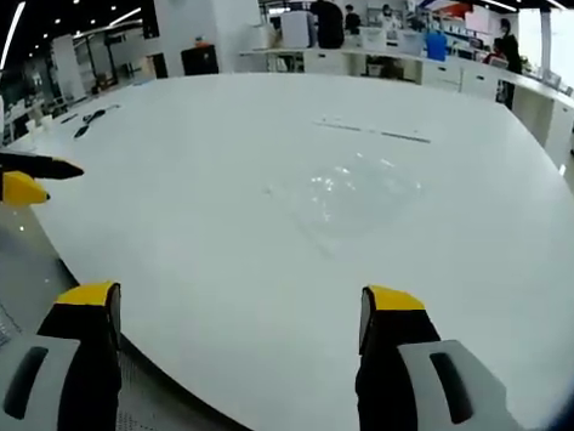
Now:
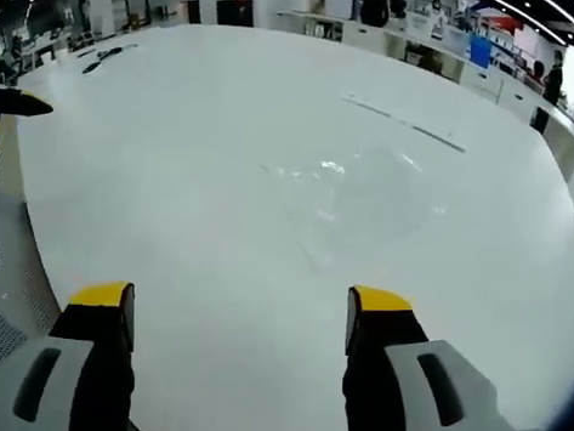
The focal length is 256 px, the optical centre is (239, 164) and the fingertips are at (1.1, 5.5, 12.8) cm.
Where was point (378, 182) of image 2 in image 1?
[361, 184]
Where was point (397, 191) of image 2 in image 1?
[379, 187]
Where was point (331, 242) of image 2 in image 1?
[334, 235]
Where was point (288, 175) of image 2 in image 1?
[286, 192]
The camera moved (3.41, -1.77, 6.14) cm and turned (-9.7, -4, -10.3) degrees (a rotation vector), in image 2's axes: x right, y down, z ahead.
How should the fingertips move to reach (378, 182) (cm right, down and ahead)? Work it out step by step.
In image 1: (361, 184)
Lens distortion: too large to triangulate
Depth by eye ~ 29.0 cm
Right of the camera ~ 17.5 cm
Down from the camera ~ 2.2 cm
From the fingertips = (right, down, depth) - fingertips = (17.5, 2.2, 29.0) - (1.1, 5.5, 12.8) = (16.4, -3.3, 16.2) cm
If I closed now, would that point be between the fingertips? no
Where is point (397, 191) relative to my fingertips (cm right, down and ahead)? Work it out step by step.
In image 1: (379, 187)
Lens distortion: too large to triangulate
Depth by eye ~ 27.6 cm
Right of the camera ~ 19.8 cm
Down from the camera ~ 3.3 cm
From the fingertips = (right, down, depth) - fingertips = (19.8, 3.3, 27.6) - (1.1, 5.5, 12.8) = (18.7, -2.2, 14.8) cm
If I closed now, would that point be between the fingertips? no
